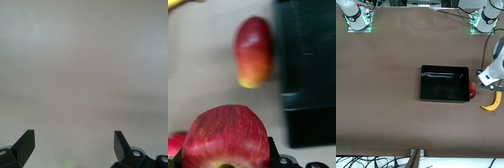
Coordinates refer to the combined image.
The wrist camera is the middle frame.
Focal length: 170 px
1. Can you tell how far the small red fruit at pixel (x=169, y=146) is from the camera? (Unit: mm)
336 mm
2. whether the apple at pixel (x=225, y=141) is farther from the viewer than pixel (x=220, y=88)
no
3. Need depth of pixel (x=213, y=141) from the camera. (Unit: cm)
10.9 cm
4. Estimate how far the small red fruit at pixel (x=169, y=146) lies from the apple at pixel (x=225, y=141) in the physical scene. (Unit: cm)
28.7 cm
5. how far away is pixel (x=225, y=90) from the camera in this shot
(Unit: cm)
34.6 cm
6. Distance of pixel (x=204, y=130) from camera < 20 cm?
yes
